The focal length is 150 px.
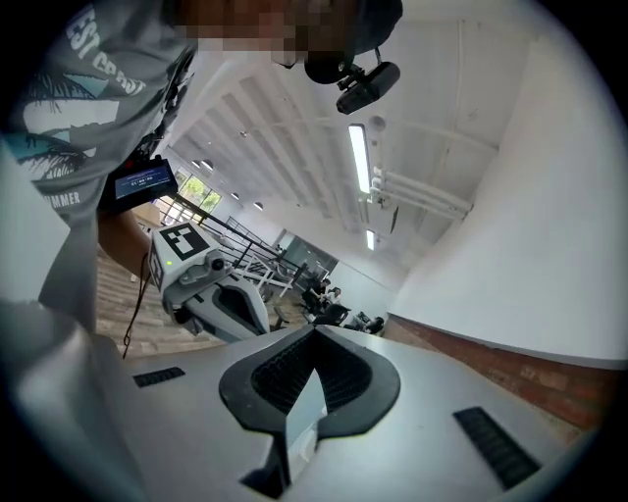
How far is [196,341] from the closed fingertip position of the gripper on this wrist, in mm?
1780

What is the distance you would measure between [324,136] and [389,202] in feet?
5.545

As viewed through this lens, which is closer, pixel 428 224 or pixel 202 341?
pixel 202 341

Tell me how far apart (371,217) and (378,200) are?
0.563m

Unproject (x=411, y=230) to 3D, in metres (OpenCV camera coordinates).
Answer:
(2.073, -0.515, 2.896)

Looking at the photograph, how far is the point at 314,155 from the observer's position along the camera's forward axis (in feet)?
9.640

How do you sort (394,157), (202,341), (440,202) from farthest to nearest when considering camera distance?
(394,157) → (440,202) → (202,341)

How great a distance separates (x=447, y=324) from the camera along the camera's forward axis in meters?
0.763

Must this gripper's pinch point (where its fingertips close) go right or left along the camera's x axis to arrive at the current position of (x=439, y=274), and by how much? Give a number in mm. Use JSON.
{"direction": "right", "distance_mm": 1524}

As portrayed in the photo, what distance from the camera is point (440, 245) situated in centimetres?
212.9

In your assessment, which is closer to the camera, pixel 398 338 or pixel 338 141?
pixel 398 338

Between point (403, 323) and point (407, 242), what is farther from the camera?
point (407, 242)

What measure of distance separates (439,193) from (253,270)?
4.424 m

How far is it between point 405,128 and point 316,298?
13.637ft

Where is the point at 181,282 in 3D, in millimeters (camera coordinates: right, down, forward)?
(-161, 34, 139)

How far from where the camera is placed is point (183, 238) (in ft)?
0.539

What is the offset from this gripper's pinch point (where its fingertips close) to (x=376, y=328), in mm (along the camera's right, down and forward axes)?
(1484, 1785, 3194)

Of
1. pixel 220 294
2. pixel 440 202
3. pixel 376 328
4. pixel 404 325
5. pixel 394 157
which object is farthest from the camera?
pixel 376 328

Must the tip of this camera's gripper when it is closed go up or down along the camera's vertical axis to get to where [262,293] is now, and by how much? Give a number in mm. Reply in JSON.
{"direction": "down", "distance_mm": 907}

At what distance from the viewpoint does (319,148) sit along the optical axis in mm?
2674

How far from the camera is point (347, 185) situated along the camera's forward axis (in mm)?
3355

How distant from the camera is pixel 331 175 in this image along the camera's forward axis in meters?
3.257

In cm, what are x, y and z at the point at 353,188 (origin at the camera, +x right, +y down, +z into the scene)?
(89.4, -157.4, 332.6)

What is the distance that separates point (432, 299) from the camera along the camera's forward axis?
1.331 m

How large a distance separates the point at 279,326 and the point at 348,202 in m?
3.661

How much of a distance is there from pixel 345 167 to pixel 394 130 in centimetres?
148.1

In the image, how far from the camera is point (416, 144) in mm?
1400
